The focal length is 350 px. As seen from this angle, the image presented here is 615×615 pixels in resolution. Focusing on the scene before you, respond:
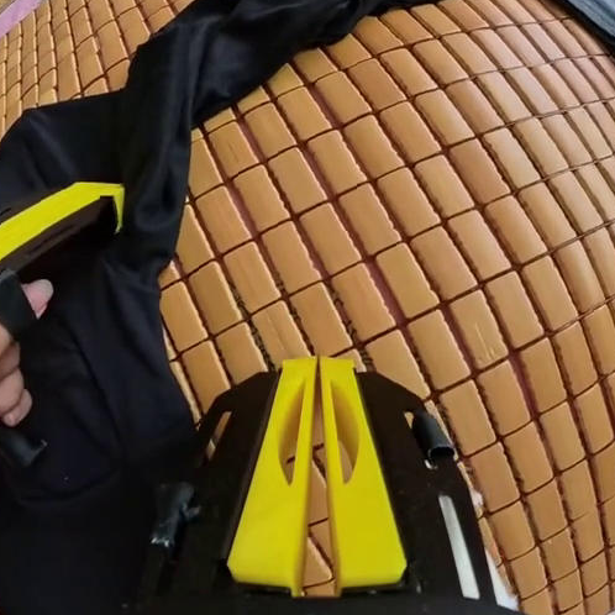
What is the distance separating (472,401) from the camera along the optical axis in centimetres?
13.7

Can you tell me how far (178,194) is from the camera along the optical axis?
157 mm

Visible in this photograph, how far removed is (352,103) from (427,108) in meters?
0.037

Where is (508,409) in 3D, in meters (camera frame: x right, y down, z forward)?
(0.090, 0.043, 0.134)

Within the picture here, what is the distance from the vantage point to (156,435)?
14.3cm

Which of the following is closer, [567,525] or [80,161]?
[567,525]

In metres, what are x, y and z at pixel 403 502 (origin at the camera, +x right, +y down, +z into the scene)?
(0.020, 0.040, 0.063)

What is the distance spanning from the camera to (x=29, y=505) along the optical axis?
15.3 centimetres

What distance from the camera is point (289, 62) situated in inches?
6.60

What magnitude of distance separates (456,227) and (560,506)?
0.145 meters

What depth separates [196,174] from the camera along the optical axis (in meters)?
0.166

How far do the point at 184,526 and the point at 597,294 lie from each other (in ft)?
0.617

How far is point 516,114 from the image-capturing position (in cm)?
14.8

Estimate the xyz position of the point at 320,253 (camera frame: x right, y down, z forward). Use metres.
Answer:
(0.006, -0.024, 0.155)

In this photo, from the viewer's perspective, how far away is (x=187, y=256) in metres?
0.163

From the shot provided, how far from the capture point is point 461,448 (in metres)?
0.136

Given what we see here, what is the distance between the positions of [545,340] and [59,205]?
0.748ft

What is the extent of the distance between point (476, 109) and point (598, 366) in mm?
139

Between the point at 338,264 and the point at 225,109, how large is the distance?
0.348ft
